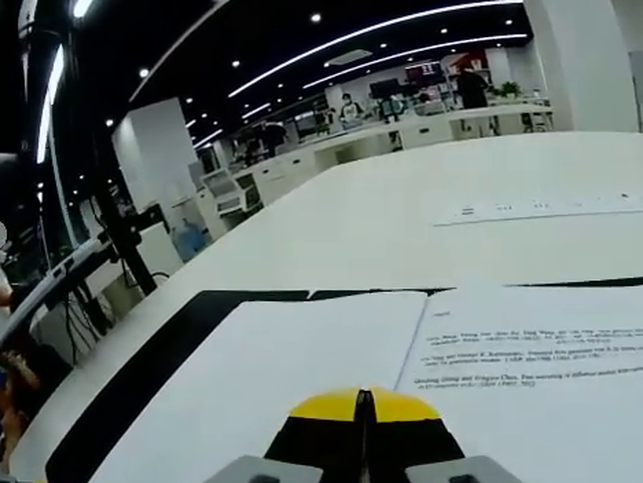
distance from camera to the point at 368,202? 441 millimetres
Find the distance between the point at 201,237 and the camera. 3591 millimetres
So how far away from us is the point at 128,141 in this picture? 3575 millimetres
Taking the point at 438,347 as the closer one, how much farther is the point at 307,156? 2284 millimetres
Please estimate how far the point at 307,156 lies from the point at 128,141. 3228 millimetres
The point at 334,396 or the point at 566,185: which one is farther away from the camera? the point at 566,185
